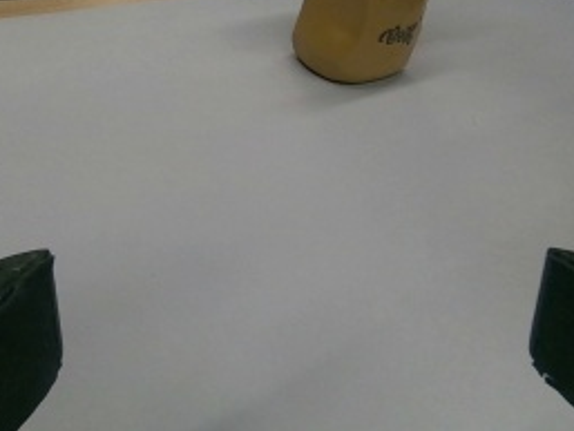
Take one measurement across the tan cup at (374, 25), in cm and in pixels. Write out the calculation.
Physical size ≈ 7.8 cm
Opposite edges: (295, 25), (418, 25)
Size in the image = 418 - 295 = 123 px
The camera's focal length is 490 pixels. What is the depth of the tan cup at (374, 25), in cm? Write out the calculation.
Depth = focal length * physical size / size in the image = 490 * 7.8 / 123 = 31.1 cm
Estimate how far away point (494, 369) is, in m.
0.170
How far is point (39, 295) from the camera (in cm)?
7.8
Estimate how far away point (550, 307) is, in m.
0.085
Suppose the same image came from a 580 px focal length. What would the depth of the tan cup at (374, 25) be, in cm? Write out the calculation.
Depth = focal length * physical size / size in the image = 580 * 7.8 / 123 = 36.8 cm
